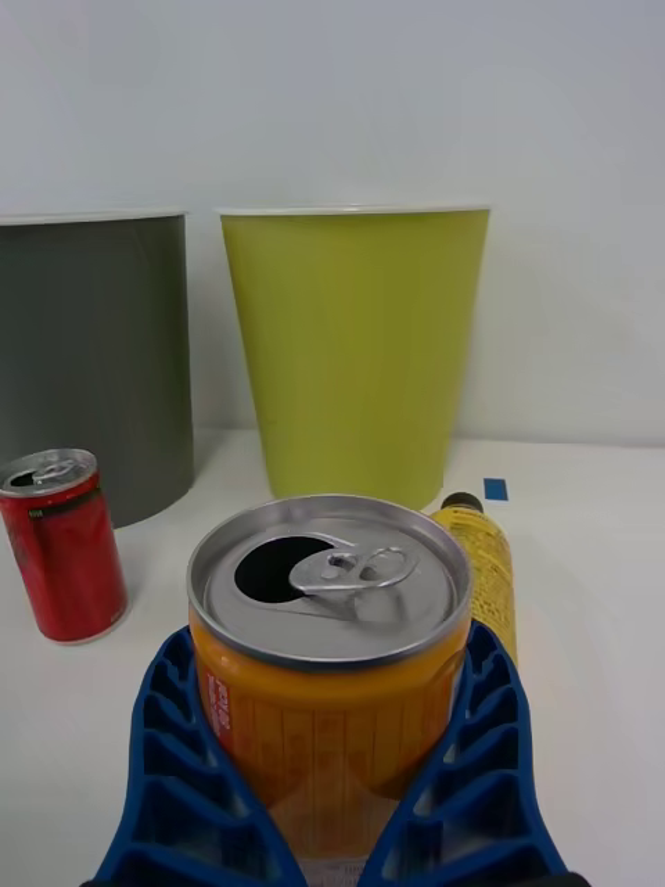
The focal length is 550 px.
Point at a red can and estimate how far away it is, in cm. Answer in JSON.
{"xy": [56, 519], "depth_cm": 28.3}
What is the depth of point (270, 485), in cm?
47.5
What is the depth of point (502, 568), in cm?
28.8
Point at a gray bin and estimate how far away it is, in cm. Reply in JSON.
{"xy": [97, 334], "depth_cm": 35.7}
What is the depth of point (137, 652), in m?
0.31
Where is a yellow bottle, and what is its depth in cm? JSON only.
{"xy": [492, 599], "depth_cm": 26.1}
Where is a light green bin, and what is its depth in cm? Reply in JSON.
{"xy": [353, 349], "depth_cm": 35.9}
